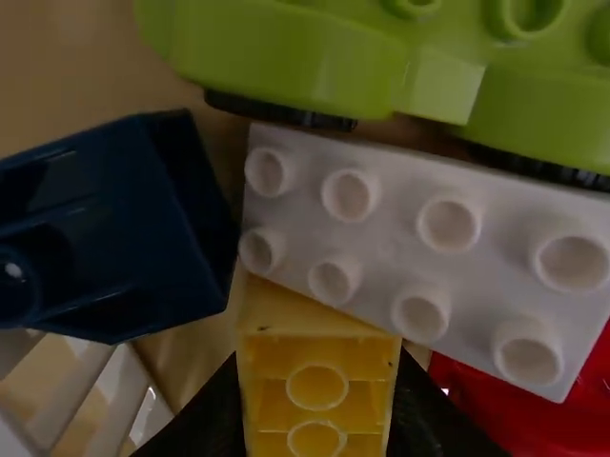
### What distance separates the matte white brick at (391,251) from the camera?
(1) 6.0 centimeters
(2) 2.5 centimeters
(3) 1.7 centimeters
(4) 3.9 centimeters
(1)

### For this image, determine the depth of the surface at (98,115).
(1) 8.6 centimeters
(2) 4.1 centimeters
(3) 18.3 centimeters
(1)

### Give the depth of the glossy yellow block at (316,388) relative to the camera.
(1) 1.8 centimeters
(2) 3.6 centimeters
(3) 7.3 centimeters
(3)

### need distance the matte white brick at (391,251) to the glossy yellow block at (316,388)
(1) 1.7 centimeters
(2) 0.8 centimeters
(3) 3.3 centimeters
(3)

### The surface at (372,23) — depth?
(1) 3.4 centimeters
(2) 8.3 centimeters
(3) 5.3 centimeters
(3)

